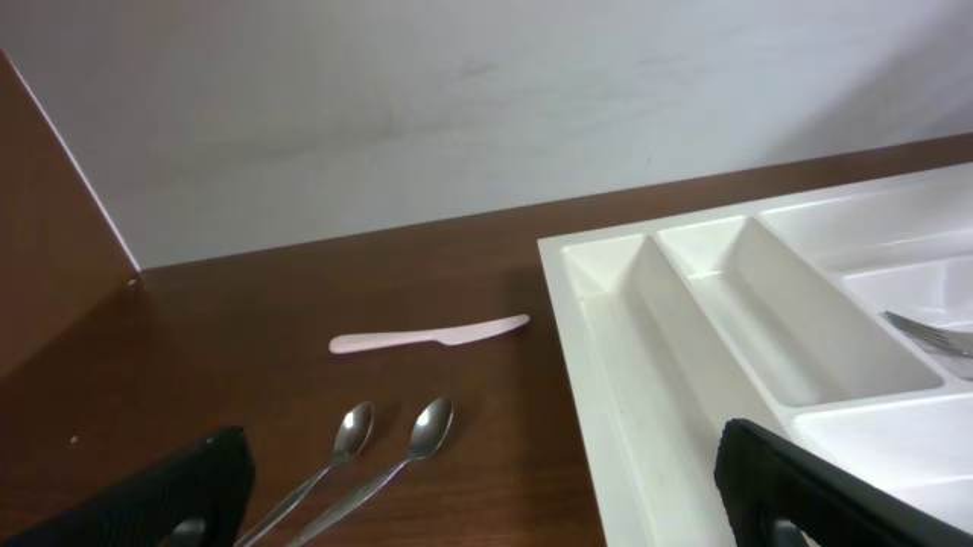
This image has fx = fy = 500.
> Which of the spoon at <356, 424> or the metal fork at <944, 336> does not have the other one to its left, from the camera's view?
The spoon
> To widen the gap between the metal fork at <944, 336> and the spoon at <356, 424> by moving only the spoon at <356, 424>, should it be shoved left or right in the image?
Left
